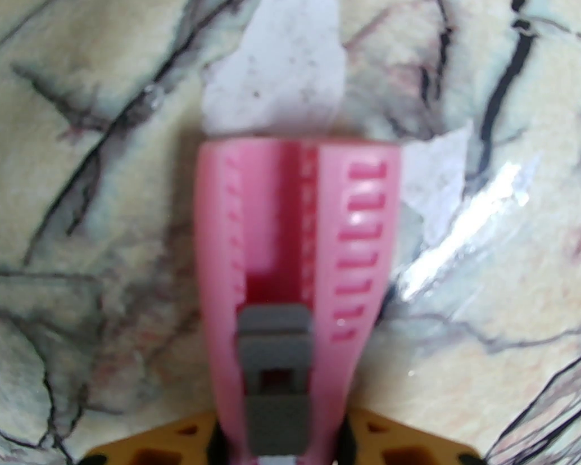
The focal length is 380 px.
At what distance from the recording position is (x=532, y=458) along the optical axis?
106mm

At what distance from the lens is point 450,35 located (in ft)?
0.202

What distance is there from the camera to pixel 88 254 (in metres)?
0.074

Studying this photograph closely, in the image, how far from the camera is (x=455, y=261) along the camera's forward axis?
0.077 meters

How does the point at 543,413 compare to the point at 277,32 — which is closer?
the point at 277,32

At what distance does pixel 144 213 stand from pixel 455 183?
0.208 feet

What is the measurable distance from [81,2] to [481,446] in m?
0.169

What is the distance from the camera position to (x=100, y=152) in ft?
0.221

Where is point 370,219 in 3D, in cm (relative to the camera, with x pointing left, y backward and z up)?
(-1.3, -6.2, 0.2)

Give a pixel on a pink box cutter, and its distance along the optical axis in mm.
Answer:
(292, 231), 65 mm

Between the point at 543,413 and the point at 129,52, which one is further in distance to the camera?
the point at 543,413

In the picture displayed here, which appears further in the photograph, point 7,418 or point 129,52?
point 7,418

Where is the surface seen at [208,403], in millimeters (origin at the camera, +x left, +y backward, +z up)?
(21, -88, -44)

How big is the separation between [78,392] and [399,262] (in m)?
0.093

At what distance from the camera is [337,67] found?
0.210 ft

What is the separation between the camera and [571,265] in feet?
0.256

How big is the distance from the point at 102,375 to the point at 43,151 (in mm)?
59

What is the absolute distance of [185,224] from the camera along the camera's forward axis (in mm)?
73
